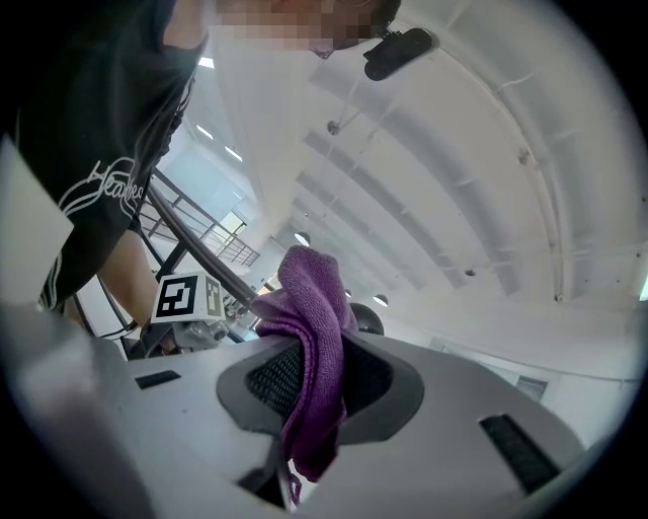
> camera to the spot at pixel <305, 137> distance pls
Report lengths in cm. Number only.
313.7
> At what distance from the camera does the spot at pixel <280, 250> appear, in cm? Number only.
808.9
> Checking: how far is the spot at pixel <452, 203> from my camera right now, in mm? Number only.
2157
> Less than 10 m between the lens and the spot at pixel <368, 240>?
yes
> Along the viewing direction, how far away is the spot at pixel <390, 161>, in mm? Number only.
2469
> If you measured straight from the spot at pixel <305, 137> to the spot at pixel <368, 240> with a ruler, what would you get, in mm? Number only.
3468
